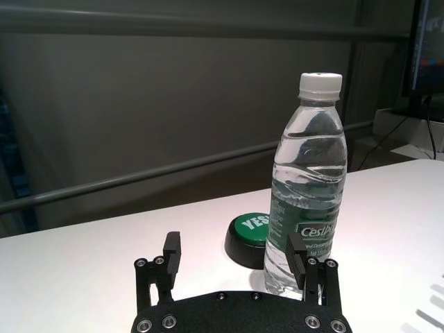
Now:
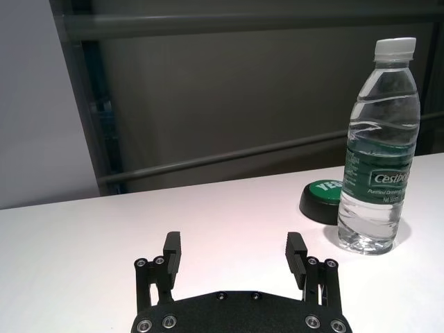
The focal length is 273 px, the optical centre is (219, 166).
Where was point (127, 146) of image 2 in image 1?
[33, 162]
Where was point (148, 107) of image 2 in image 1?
[59, 117]
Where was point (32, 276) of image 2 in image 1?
out of view
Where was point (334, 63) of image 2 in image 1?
[265, 74]
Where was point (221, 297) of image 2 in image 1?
on the gripper
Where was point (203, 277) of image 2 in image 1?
out of view
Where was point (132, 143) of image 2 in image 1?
[39, 159]
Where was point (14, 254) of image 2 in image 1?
out of view
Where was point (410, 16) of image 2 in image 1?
[332, 35]
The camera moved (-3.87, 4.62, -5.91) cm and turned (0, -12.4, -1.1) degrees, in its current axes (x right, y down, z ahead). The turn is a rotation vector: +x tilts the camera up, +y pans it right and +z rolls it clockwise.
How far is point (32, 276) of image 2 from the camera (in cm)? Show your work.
Match in image 1: out of view, so can't triangulate
Estimated depth ≈ 32.0 cm
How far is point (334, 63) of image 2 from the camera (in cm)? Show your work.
Match in image 1: (265, 74)
Lens distortion: small
Without the rotation = (265, 74) rotated by (0, 12.4, 1.1) degrees = (331, 70)
Parallax in y = 70 − 63 = 7 px, too small to triangulate
Estimated depth ≈ 100.4 cm
